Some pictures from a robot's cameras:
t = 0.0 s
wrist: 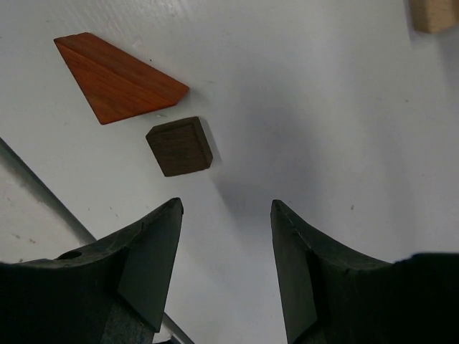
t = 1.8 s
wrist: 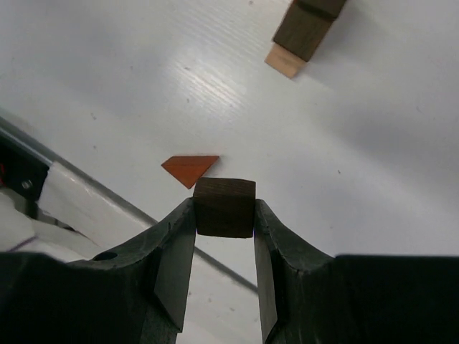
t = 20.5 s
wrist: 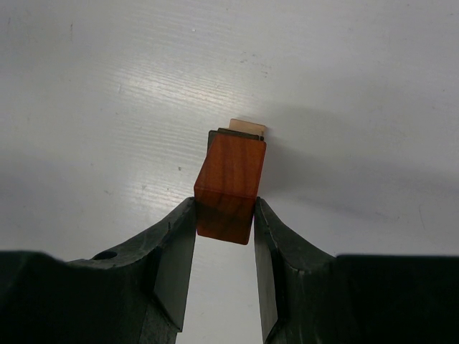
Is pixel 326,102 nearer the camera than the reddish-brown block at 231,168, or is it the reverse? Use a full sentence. Depth-wise, of pixel 326,102 and the reddish-brown block at 231,168, the nearer is the reddish-brown block at 231,168.
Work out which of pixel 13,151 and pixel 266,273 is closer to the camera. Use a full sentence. Of pixel 266,273 and pixel 13,151, the one nearer the lens is pixel 266,273.
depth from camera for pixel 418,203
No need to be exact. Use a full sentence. The range from the camera to pixel 418,203 is 24 cm.
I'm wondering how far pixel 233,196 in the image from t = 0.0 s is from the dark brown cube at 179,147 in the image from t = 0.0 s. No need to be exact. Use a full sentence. Between the dark brown cube at 179,147 in the image from t = 0.0 s and pixel 233,196 in the image from t = 0.0 s, the distance is 5 cm.
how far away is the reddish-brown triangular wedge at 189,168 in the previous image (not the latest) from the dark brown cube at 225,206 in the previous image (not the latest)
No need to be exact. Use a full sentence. Taking depth into account, the dark brown cube at 225,206 in the previous image (not the latest) and the reddish-brown triangular wedge at 189,168 in the previous image (not the latest) are 17 cm apart.
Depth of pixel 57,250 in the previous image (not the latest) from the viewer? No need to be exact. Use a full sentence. Pixel 57,250 in the previous image (not the latest) sits 47 cm from the camera.
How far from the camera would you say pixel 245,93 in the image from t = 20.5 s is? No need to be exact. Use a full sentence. The distance from the camera to pixel 245,93 in the image from t = 20.5 s is 24 cm.
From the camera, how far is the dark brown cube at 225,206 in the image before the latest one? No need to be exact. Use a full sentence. The range from the camera to the dark brown cube at 225,206 in the image before the latest one is 14 cm.
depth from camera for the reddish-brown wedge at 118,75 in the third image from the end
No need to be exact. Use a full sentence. Relative to the camera, the reddish-brown wedge at 118,75 in the third image from the end sits at a depth of 13 cm.
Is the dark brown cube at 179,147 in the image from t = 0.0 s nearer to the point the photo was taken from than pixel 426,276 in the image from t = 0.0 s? no
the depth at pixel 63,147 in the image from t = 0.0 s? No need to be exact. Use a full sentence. The estimated depth of pixel 63,147 in the image from t = 0.0 s from the camera is 18 cm.
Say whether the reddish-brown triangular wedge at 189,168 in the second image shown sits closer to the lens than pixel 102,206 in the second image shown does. yes
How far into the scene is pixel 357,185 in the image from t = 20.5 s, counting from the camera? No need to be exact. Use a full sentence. Pixel 357,185 in the image from t = 20.5 s sits 24 cm from the camera.
